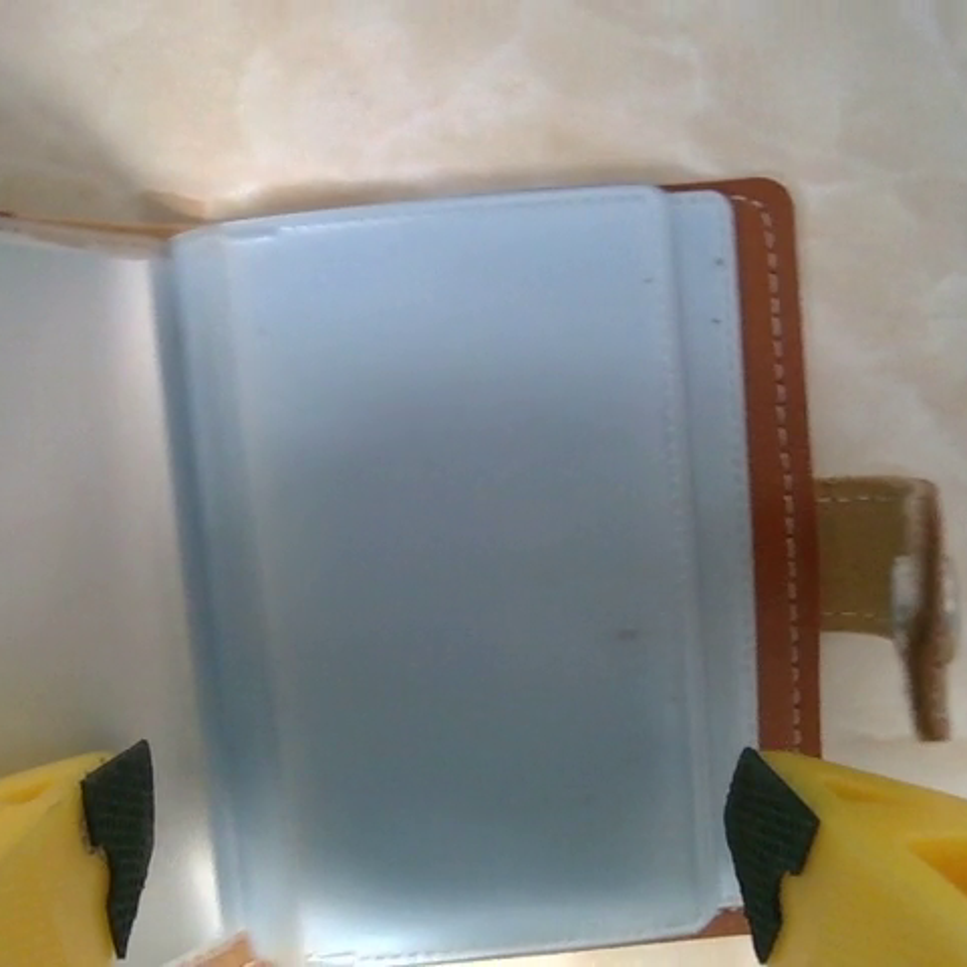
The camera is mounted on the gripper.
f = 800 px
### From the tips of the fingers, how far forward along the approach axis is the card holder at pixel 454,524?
2.3 cm

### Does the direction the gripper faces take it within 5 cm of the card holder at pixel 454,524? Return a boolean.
True

